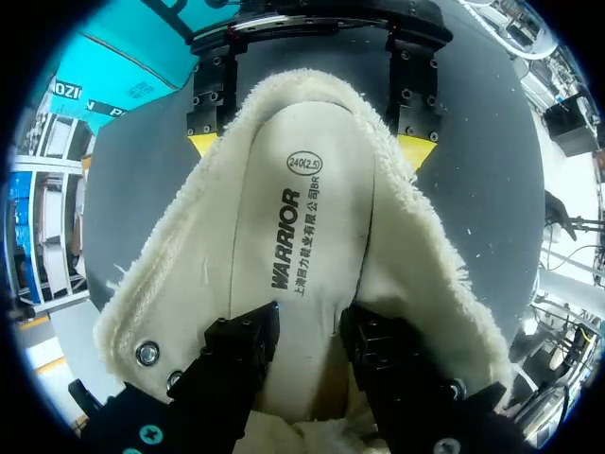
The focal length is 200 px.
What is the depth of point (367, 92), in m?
0.10
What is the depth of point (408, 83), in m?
0.06
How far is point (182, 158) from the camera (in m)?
0.13
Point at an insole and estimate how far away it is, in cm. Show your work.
Position in the image: (305, 205)
Edges: (234, 251), (360, 269)
Apparent span = √((360 - 234)² + (269 - 251)²) = 127 px
Real span ≈ 6.5 cm
Distance from the camera = focal length · real span / apparent span = 200 · 6.5 / 127 = 10.2 cm
